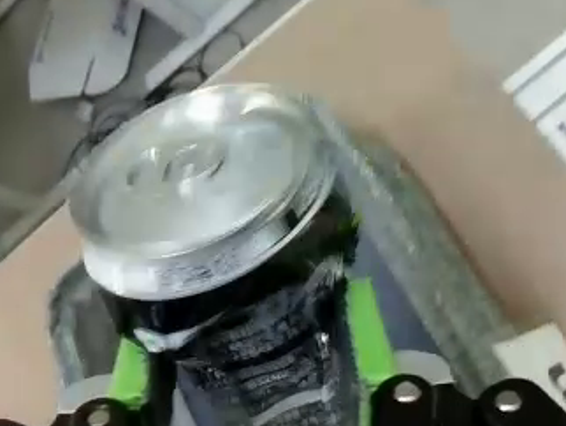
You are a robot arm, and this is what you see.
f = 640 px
Input: What's the depth of the surface at x=44, y=14 in this frame (millimetres)? A rough figure will do.
Output: roughly 2032 mm
Input: How far away does the black can at x=199, y=196 sit from the point where this was shot (millimetres)? A rough figure will do.
Output: roughly 118 mm
Input: Estimate how far from the lens the surface at x=211, y=108 is. Measure in millimetres. A rough figure will do.
Output: roughly 135 mm
Input: When you look at this photo, can you tell me which of the two, the surface at x=88, y=331 or the surface at x=43, y=183, is positioned farther away from the camera that took it?
Output: the surface at x=43, y=183
Input: Let me know the depth of the surface at x=130, y=64. Measure in millimetres. A rough figure will do.
Output: roughly 1775 mm
Input: what is distance of the surface at x=398, y=198 to the camera
Measure in millimetres. A rough figure will do.
Output: roughly 305 mm
Input: What's the camera's distance to the surface at x=296, y=20 (millimetres)? A rough figure will do.
Output: roughly 446 mm
Input: How far is the surface at x=44, y=14 from the black can at x=199, y=196 (millimetres)? A rough figure will do.
Output: roughly 2187 mm
